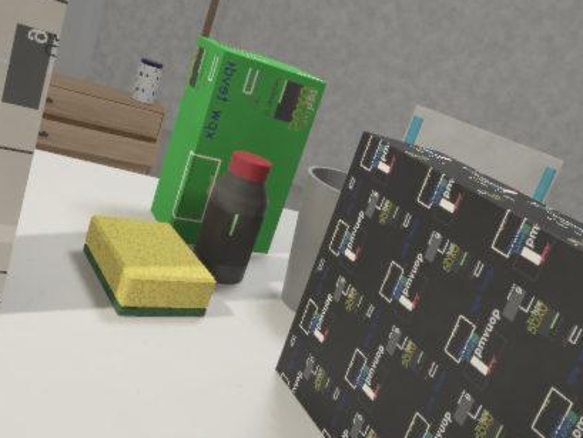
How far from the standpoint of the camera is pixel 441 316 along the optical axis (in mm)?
269

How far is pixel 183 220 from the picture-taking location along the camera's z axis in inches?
20.13

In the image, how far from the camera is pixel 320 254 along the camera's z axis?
13.87 inches

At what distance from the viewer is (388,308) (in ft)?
0.978

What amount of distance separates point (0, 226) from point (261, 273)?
0.758ft

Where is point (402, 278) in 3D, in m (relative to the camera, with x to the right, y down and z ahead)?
(0.054, 0.029, 0.292)

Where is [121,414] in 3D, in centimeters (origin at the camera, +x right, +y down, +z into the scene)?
(-8.0, 9.3, 29.7)

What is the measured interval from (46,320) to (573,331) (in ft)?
0.903

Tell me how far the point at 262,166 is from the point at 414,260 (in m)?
0.191

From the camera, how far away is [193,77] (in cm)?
52.0

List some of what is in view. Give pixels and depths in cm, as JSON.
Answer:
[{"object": "box", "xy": [230, 121], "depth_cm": 49.3}, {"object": "sponge", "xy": [147, 268], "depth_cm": 38.6}, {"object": "bottle", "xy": [234, 219], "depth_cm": 45.3}]

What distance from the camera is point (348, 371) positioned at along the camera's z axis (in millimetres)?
318

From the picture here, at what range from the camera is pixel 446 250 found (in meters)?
0.271

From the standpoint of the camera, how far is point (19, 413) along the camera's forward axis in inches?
10.91
